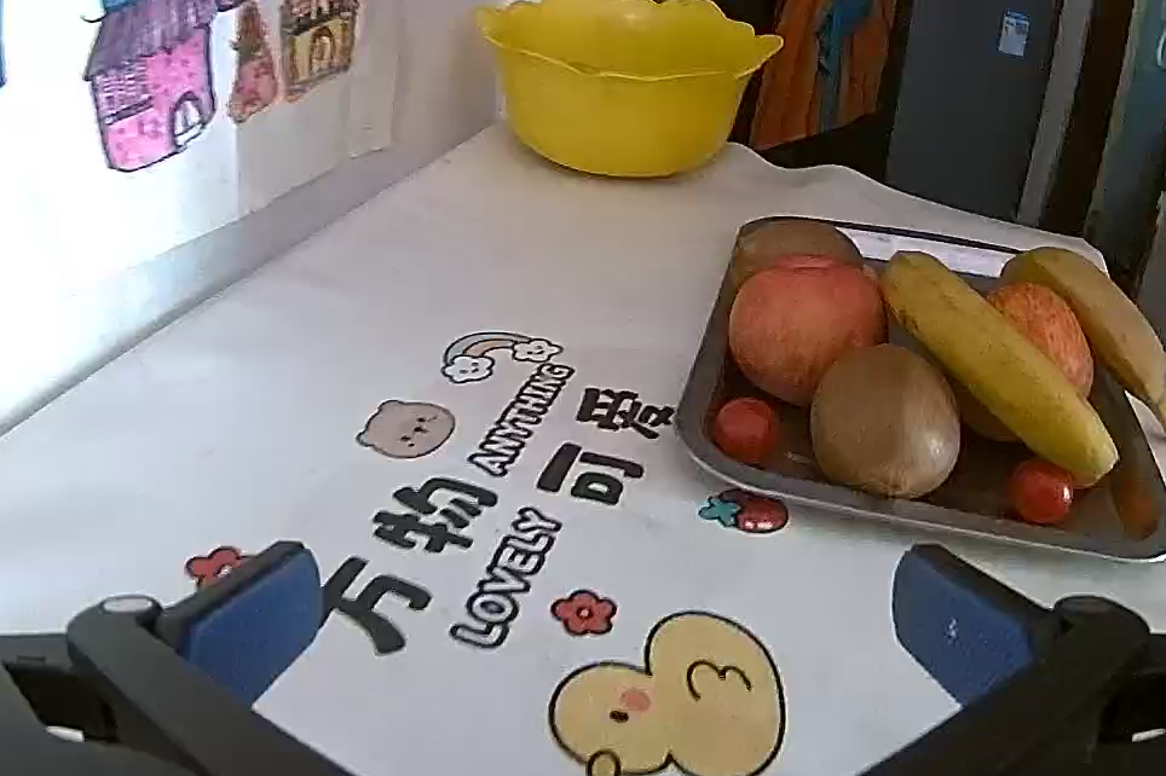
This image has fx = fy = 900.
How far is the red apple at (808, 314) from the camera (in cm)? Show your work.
True size ≈ 6.7 cm
Endpoints: (743, 371), (862, 268)
Size in pixels = sqrt((862 - 743)^2 + (371 - 268)^2) = 157 px
Depth = focal length * true size / size in pixels = 900 * 6.7 / 157 = 38.4 cm
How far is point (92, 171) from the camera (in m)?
0.304
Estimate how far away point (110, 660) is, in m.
0.074
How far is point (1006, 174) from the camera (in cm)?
201.6
